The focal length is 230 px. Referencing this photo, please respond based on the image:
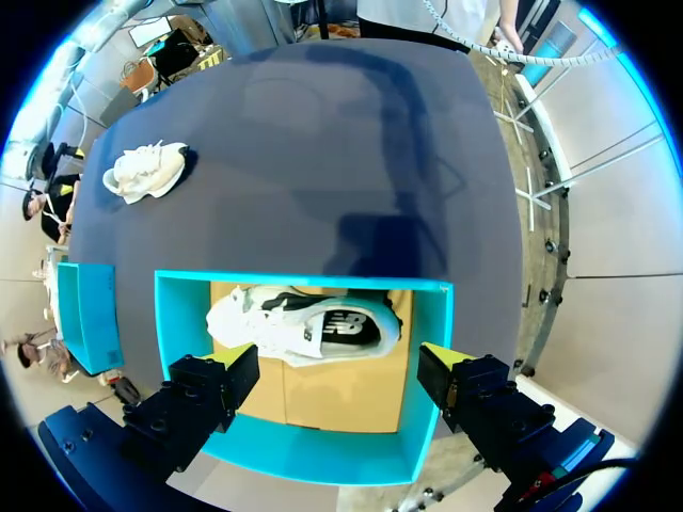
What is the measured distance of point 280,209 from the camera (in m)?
0.37

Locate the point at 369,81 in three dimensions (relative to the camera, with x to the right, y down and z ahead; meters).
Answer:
(0.066, -0.395, 0.378)

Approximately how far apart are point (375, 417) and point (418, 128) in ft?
1.79

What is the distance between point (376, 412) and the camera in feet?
1.09

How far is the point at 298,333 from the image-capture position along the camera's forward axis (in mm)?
248

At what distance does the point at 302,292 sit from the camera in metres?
0.34

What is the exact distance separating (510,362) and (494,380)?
41.4cm

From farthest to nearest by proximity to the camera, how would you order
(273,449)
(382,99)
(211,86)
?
(211,86)
(382,99)
(273,449)

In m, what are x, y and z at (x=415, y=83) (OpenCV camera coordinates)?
(0.171, -0.400, 0.370)

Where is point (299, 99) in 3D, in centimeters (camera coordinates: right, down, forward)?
(-8.5, -34.3, 38.5)

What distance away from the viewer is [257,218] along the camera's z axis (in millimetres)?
374

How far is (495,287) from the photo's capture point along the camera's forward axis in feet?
1.10

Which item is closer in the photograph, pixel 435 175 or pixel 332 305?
pixel 332 305

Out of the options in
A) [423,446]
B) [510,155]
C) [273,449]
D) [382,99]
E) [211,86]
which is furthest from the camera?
[510,155]

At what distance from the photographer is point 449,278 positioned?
0.34 m

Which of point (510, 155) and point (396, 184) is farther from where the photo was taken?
point (510, 155)

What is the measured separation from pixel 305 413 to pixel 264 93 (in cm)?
67.6

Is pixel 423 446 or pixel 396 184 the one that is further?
pixel 396 184

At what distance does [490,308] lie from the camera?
0.33 m

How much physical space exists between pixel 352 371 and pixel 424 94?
0.57 m

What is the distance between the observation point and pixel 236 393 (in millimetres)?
77

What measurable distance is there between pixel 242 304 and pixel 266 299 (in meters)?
0.04

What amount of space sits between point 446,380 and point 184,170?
57.4 centimetres
